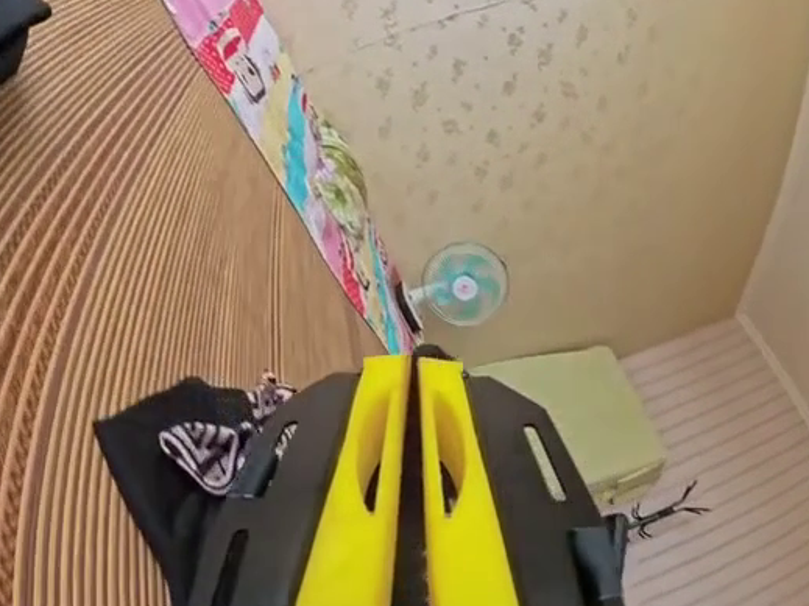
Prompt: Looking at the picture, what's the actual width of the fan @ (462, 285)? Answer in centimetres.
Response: ~38.9 cm

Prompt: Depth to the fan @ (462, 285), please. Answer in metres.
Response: ~2.017 m

